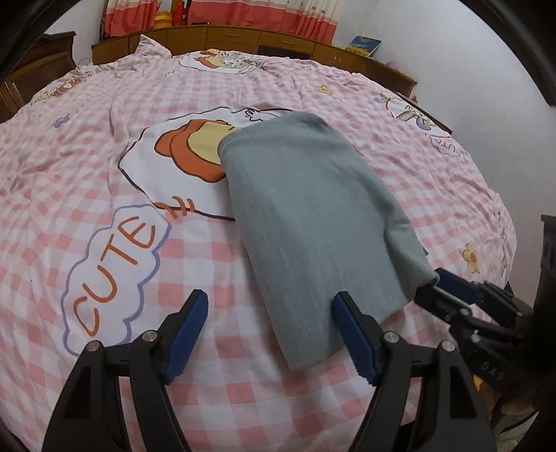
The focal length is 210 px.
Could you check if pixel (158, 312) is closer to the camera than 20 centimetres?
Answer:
yep
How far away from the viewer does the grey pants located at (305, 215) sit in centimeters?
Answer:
14.3
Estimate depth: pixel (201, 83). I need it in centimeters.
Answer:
36.7
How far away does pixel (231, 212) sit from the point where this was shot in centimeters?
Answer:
17.4
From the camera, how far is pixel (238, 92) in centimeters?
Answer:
36.6
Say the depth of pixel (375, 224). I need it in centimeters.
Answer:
15.6
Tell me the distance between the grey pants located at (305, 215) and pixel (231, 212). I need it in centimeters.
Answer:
6.4
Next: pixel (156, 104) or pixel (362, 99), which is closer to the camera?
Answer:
pixel (156, 104)
